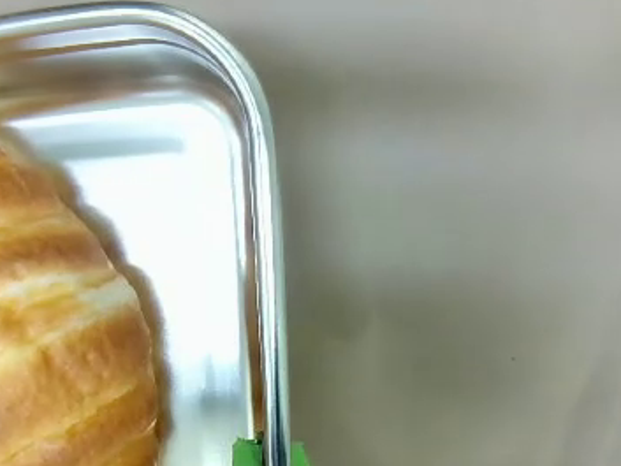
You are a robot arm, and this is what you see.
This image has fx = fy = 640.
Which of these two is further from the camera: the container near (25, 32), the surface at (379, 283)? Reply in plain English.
That would be the surface at (379, 283).
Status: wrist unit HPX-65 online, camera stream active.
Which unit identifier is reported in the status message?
HPX-65
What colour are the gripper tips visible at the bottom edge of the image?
Bright green
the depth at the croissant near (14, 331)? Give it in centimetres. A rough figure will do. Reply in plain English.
I'd say 14 centimeters.
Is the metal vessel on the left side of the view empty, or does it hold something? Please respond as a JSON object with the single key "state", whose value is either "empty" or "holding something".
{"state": "holding something"}
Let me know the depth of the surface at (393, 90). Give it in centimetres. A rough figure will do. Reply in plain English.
The camera is 17 centimeters from the surface at (393, 90).
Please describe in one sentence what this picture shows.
The picture shows part of a shiny metal tray holding a golden-brown croissant on a plain greyish surface, with green gripper tips at the tray's rim.
